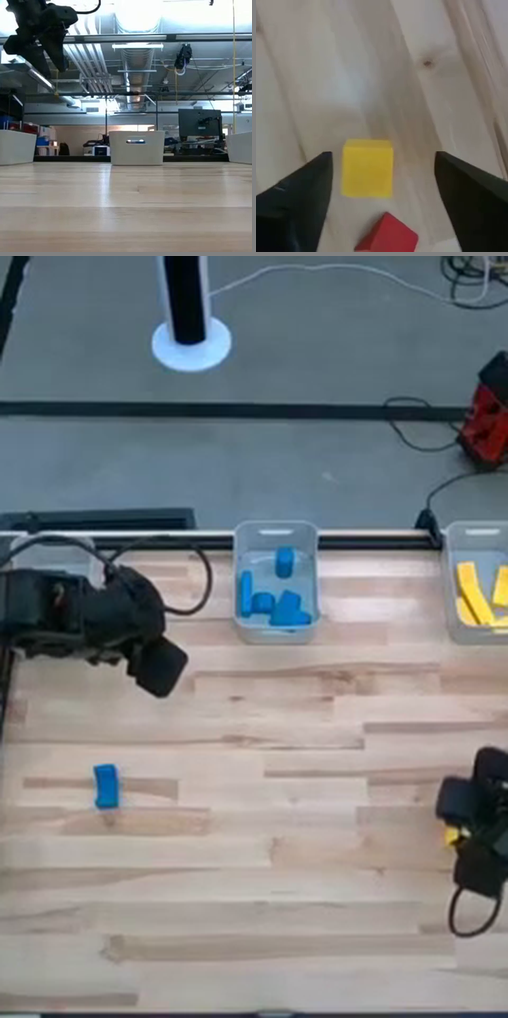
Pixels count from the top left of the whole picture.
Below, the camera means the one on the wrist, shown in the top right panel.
Operator: how far is the surface at (364,112) from the yellow block at (368,168) in real life
Robot: 4.3 cm
Operator: I need to know: is the yellow block at (368,168) nearer the camera than the red block at (387,235) is?
Robot: yes
Operator: How far does the surface at (490,169) lie from the point of view of this shot?
Robot: 16.4 cm
Operator: The surface at (490,169) is how far from the surface at (331,36)?
Robot: 14.4 cm
Operator: How far does the camera sit from the surface at (364,112)?
Robot: 15.8 cm
Operator: In this picture, how far from the camera is the surface at (390,200)?
Robot: 16.4 cm
Operator: Find the distance between the surface at (331,36) and the camera.
Robot: 15.3 cm
